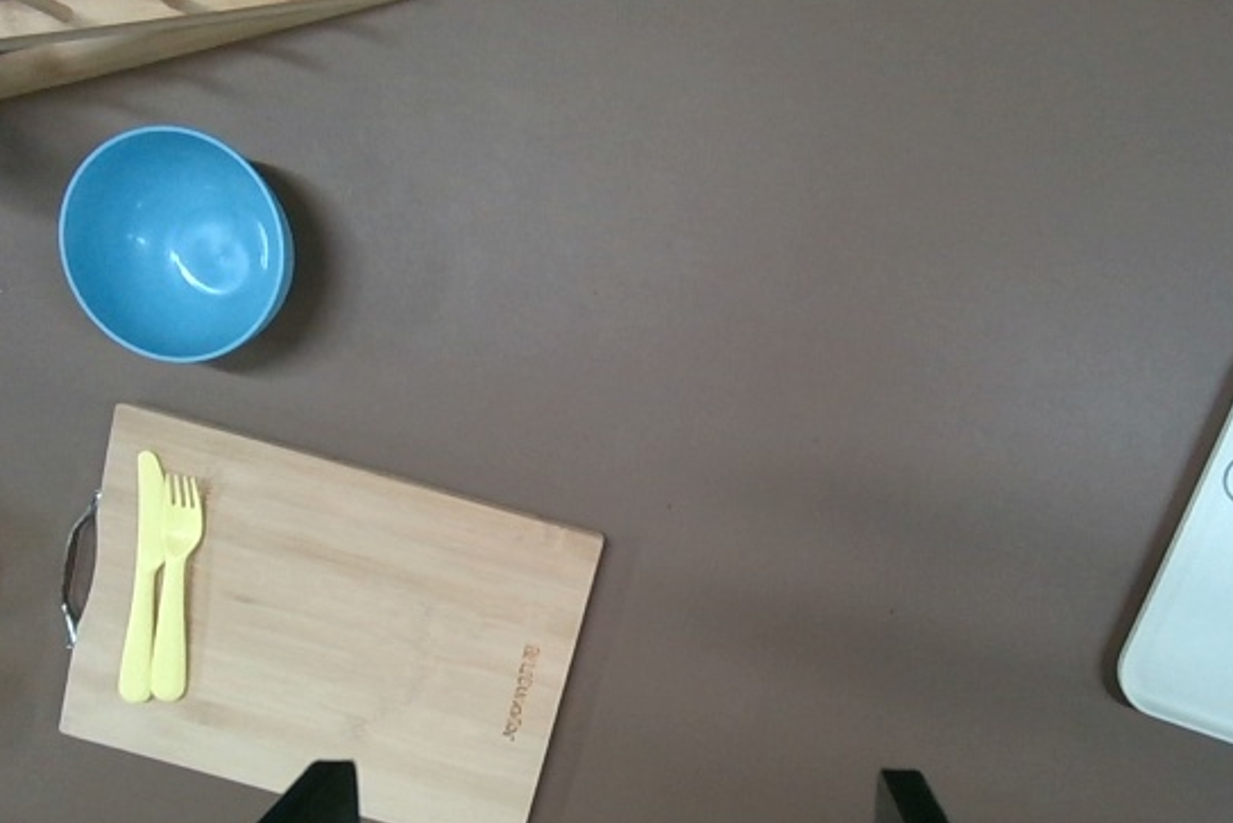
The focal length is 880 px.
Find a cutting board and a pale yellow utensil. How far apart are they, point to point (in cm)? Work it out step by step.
Cutting board: pixel (386, 624), depth ≈ 58.7 cm
Pale yellow utensil: pixel (184, 504), depth ≈ 57.3 cm
Difference across the image ≈ 15.2 cm
Depth difference = 58.7 - 57.3 = 1.4 cm
Straight-line distance = √(difference across the image² + depth difference²) = √(15.2² + 1.4²) = 15.3 cm
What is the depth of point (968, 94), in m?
0.547
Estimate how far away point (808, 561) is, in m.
0.592
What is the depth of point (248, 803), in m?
0.621
